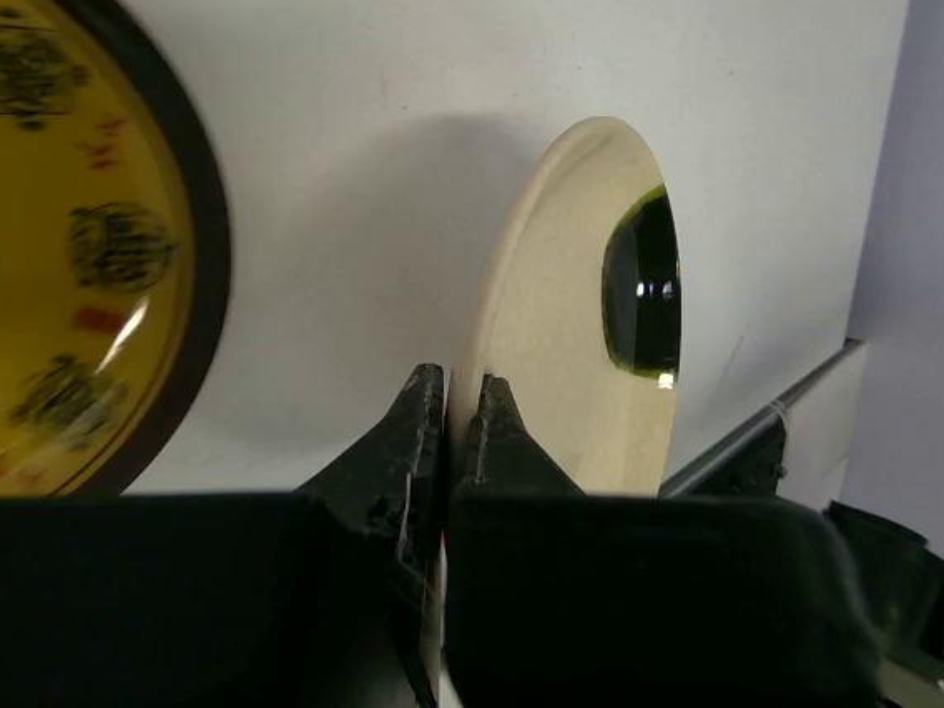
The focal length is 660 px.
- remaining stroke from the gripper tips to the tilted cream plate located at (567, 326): 42 mm
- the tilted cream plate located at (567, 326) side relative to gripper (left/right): right
